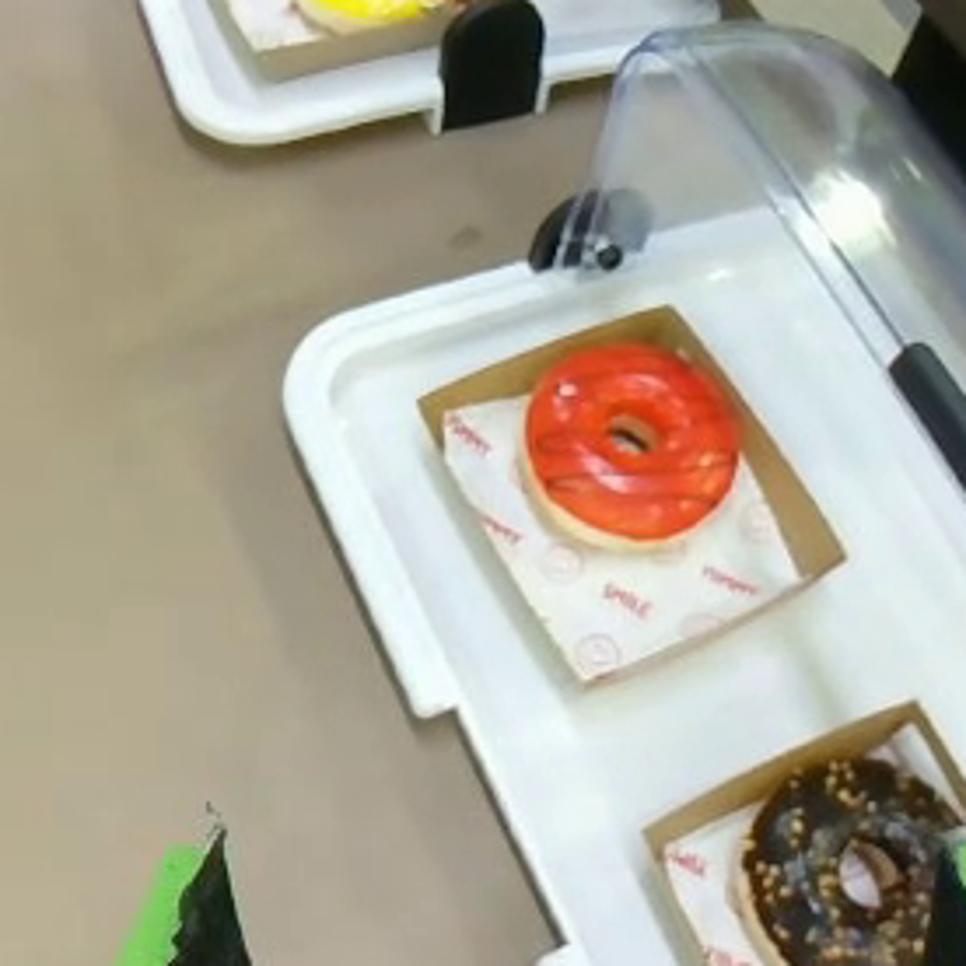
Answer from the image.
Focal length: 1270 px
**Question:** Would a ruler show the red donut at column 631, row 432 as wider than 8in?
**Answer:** No

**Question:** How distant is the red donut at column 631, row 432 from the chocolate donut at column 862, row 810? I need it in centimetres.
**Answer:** Approximately 18.0cm.

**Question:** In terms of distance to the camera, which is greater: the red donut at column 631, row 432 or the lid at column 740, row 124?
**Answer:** My answer is the red donut.

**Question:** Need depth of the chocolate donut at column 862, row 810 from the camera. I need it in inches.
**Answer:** The chocolate donut at column 862, row 810 sits about 18.0in away.

